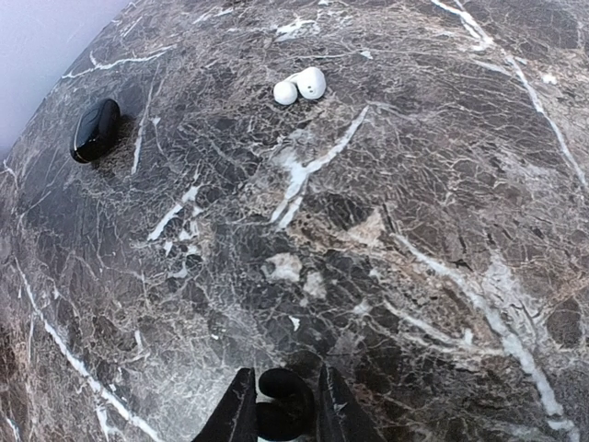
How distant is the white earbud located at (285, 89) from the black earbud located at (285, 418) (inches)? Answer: 5.7
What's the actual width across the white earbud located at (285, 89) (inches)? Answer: 0.5
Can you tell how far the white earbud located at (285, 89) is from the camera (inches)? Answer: 5.8
